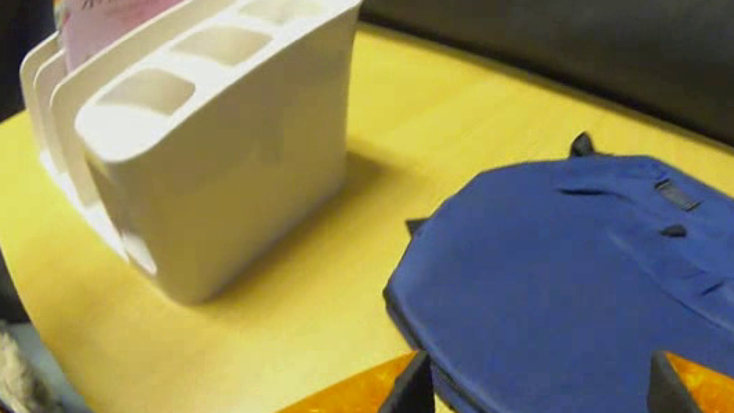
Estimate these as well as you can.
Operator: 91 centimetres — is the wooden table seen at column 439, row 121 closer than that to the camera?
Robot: Yep
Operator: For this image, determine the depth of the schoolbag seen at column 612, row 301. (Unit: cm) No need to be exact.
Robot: 24 centimetres from the camera.
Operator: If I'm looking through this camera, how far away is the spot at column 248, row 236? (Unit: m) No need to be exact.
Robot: The camera is 0.33 metres from the spot at column 248, row 236.
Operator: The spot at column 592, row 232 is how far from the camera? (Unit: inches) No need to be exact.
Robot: Roughly 12 inches.
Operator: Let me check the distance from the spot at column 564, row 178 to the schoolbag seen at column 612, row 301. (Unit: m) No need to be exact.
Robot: About 0.15 metres, straight-line.
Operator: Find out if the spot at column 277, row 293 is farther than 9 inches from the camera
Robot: Yep
